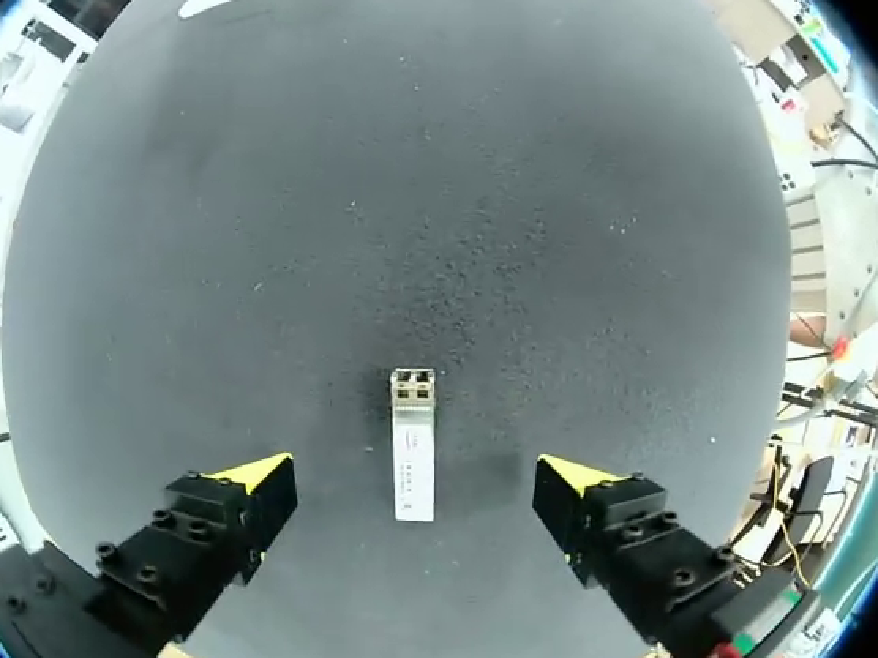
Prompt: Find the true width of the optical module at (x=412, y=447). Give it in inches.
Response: 0.5 in

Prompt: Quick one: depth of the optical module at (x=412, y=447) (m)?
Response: 0.104 m

